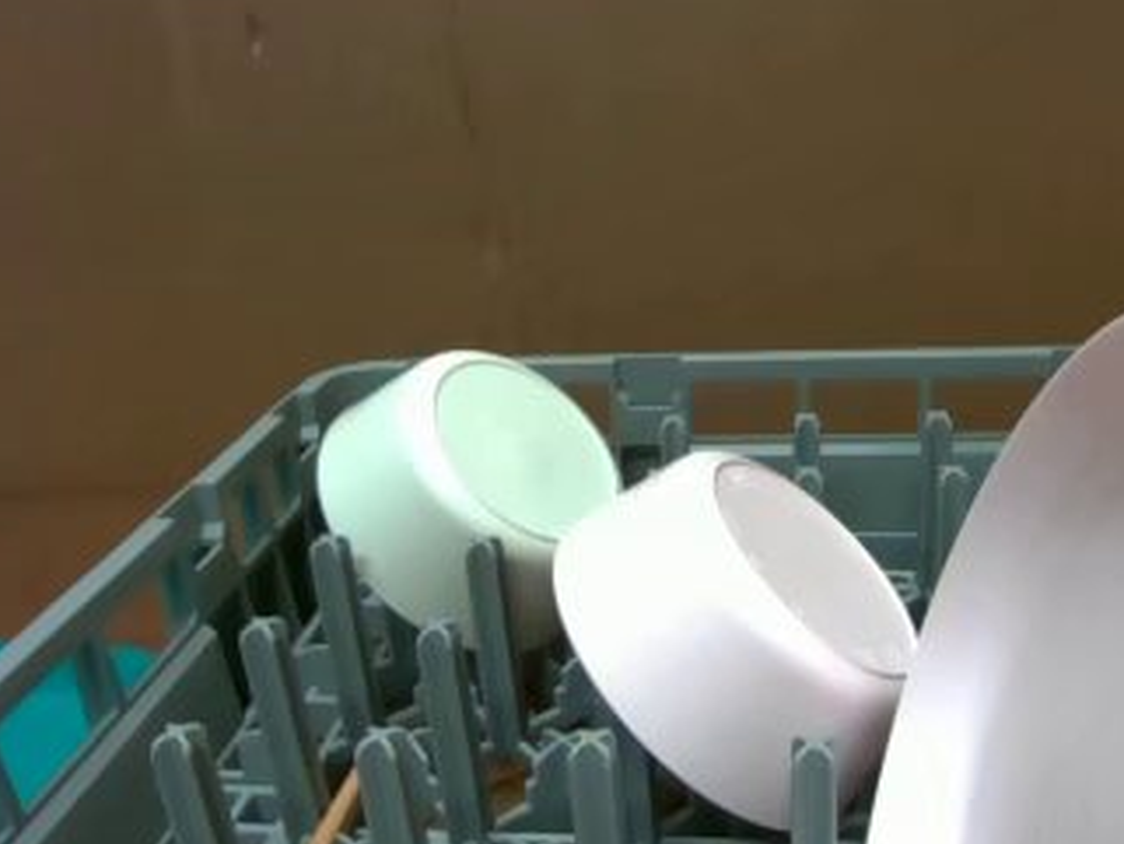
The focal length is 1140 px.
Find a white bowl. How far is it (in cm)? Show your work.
Position in the image: (737, 618)
Endpoints: (627, 495), (864, 780)
Apparent size = sqrt((864 - 627)^2 + (780 - 495)^2) = 371 px
Physical size ≈ 10.2 cm
Distance from the camera = focal length * physical size / apparent size = 1140 * 10.2 / 371 = 31.3 cm
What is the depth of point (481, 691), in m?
0.41
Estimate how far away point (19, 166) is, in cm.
58.1
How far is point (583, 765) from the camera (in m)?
0.27
